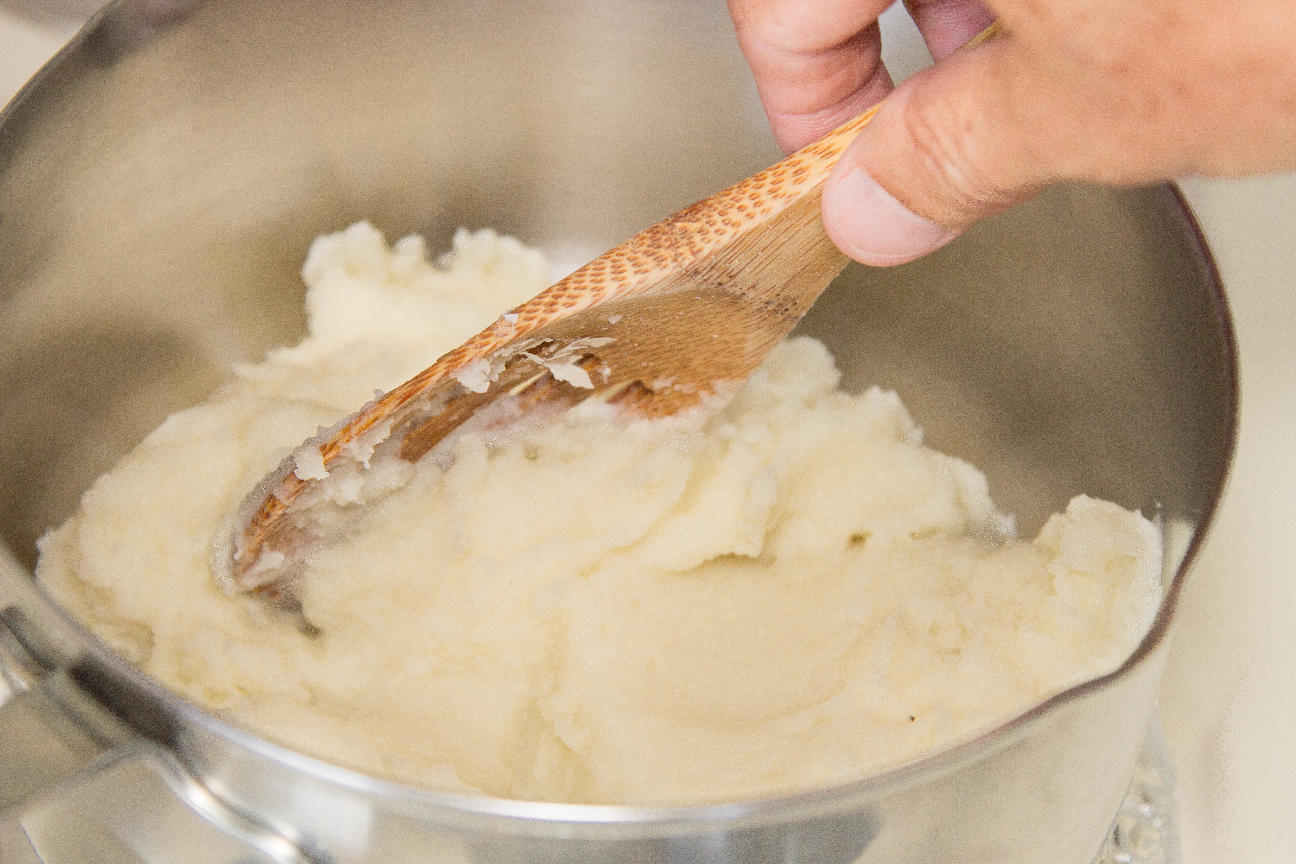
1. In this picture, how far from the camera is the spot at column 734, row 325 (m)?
0.226m from the camera.
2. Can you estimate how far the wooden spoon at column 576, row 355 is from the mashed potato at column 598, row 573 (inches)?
That's roughly 1.3in.
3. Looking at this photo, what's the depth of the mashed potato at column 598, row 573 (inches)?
About 9.1in.
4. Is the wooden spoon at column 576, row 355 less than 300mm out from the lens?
yep
